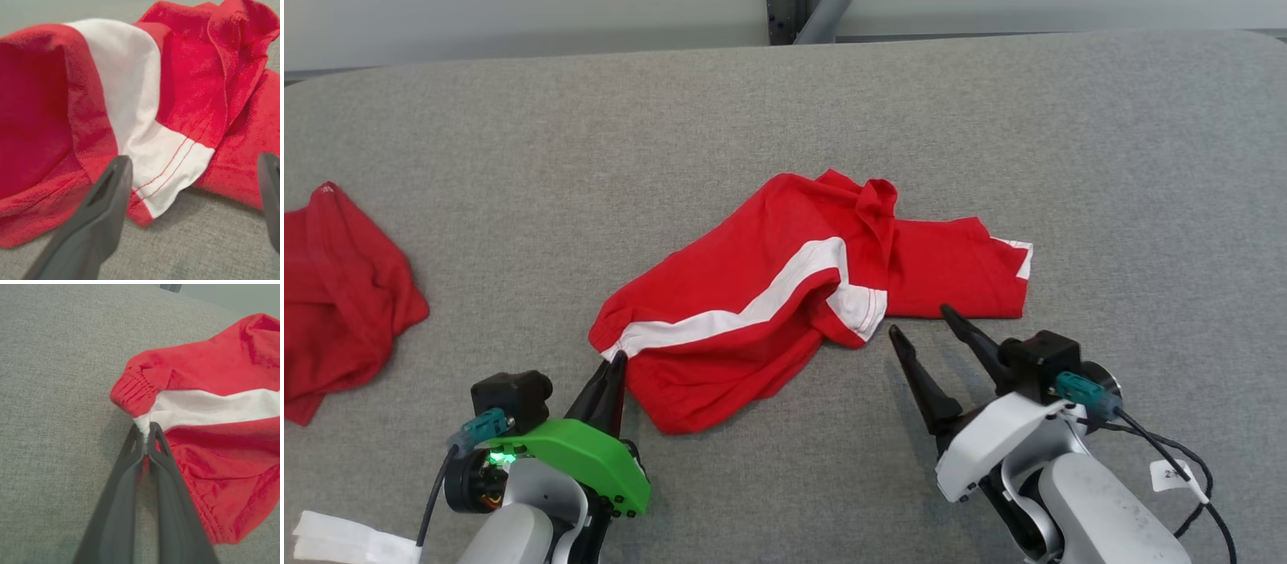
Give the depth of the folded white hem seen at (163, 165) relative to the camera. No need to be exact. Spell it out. sixteen centimetres
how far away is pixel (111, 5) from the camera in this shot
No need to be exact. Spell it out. forty-two centimetres
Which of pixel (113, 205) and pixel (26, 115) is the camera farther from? pixel (26, 115)
